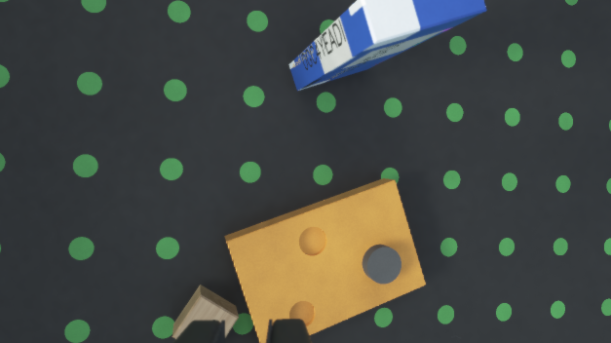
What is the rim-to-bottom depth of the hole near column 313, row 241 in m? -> 0.003 m
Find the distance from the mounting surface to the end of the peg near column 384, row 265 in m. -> 0.008 m
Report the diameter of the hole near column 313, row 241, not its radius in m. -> 0.017 m
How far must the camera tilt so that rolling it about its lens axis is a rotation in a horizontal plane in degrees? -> 15 degrees
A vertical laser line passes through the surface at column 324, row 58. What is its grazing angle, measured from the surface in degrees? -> 0 degrees
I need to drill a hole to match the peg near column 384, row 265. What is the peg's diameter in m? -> 0.022 m
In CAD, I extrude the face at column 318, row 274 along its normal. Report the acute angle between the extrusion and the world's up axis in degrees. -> 0 degrees
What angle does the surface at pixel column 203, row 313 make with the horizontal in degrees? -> 0 degrees
